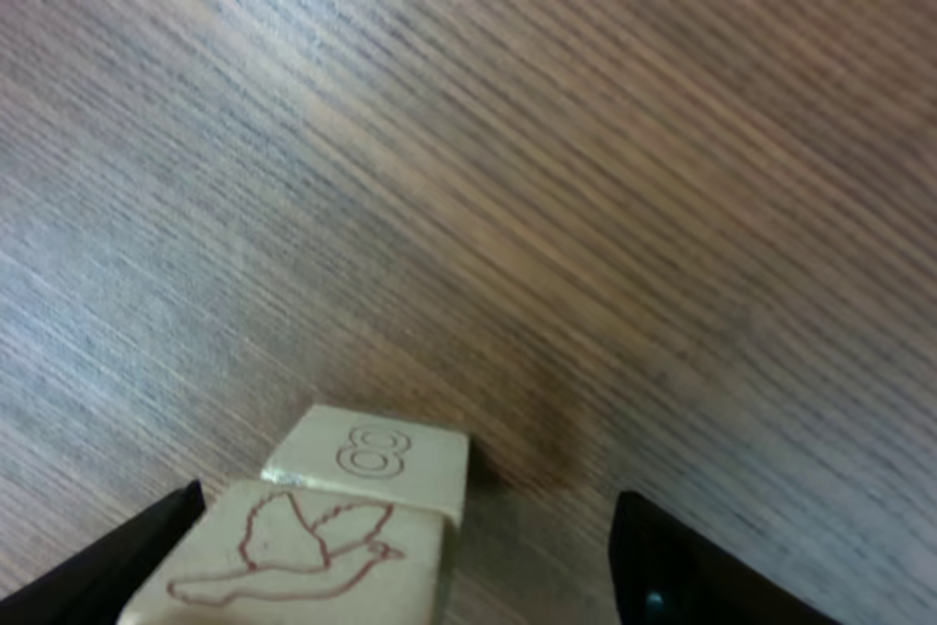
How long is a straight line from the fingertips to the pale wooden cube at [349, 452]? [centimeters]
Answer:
1.5
